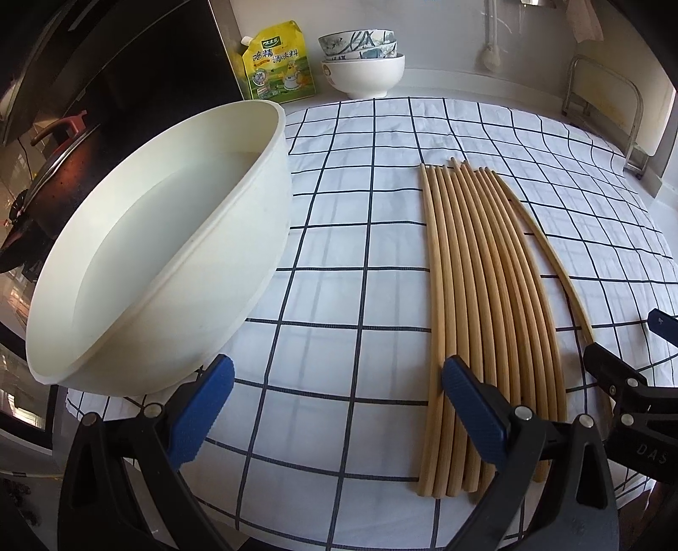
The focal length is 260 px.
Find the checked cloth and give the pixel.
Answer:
(360, 212)

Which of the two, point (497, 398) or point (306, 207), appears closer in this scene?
point (497, 398)

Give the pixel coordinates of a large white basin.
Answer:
[161,237]

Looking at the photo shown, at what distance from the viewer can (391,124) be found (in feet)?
0.857

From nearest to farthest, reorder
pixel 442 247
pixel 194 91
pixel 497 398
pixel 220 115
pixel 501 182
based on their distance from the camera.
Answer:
pixel 497 398 < pixel 442 247 < pixel 501 182 < pixel 220 115 < pixel 194 91

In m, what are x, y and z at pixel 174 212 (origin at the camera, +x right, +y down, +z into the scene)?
(-0.150, -0.065, 0.197)

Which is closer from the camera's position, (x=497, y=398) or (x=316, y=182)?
(x=497, y=398)

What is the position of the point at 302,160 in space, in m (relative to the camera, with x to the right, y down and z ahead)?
(-0.037, -0.128, 0.246)

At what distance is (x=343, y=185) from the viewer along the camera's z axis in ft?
0.684

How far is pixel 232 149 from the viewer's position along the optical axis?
0.769 feet

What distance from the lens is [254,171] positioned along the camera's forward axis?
0.097m

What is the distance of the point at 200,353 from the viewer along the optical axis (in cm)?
11.6

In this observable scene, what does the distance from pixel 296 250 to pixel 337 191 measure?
2.58 inches

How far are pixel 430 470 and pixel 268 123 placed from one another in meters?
0.248

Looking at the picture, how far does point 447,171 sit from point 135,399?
30.8cm

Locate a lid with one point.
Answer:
[51,170]

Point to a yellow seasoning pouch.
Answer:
(278, 64)

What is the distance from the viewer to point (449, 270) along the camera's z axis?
14.4 cm

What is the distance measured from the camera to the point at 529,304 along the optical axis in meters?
0.123

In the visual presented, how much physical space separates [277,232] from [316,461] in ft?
0.403

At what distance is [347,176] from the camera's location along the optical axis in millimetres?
215
